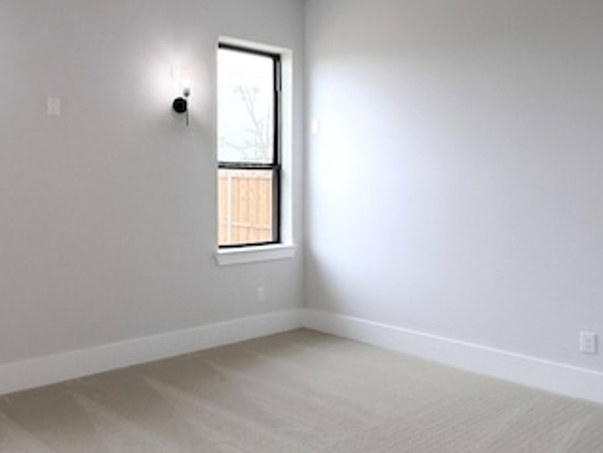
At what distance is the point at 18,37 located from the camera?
12.1ft

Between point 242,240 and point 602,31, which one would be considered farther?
point 242,240

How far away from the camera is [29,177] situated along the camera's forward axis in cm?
376

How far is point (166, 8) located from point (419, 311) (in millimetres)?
3070

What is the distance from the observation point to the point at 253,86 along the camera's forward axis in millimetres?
5568

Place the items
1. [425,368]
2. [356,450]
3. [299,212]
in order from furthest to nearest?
[299,212], [425,368], [356,450]

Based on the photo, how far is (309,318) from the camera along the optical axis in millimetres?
5828

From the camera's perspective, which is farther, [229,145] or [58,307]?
[229,145]

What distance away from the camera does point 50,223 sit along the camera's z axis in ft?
12.7

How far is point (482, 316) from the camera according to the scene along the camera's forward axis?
4794mm

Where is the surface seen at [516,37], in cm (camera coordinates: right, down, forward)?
(142, -129, 460)

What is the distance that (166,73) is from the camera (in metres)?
4.60

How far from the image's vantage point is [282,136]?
5.75 m

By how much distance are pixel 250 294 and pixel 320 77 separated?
206 cm

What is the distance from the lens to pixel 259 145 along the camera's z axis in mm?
5617

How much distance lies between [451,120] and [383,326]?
1725 millimetres

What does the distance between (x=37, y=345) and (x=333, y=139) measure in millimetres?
3122

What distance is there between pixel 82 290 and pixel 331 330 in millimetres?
2415

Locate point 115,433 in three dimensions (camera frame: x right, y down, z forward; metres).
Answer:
(-1.01, 1.13, 3.18)

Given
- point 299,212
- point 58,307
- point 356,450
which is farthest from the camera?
point 299,212

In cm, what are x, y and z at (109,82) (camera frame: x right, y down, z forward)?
(-137, -102, 420)

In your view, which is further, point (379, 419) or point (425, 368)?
point (425, 368)

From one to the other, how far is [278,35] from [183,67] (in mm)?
1176
